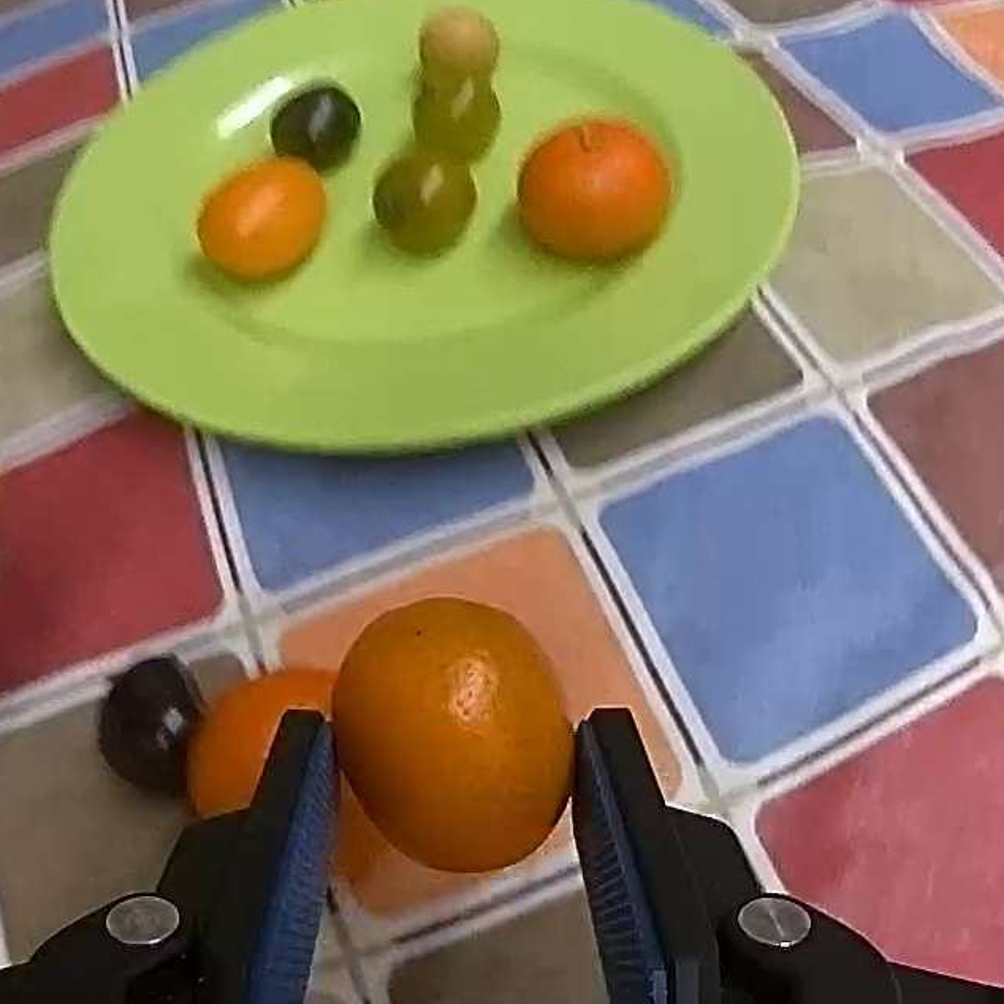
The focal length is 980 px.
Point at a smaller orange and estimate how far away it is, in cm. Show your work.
Position in the image: (260, 222)
Opposite edges: (201, 251), (323, 191)
Size in the image = √((323 − 201)² + (251 − 191)²) = 136 px
Physical size ≈ 3.6 cm
Depth = focal length × physical size ÷ size in the image = 980 × 3.6 ÷ 136 = 25.9 cm
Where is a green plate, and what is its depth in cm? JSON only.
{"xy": [374, 350], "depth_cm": 24.1}
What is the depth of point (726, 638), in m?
0.197
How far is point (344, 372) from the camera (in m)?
0.232
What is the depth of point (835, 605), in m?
0.198
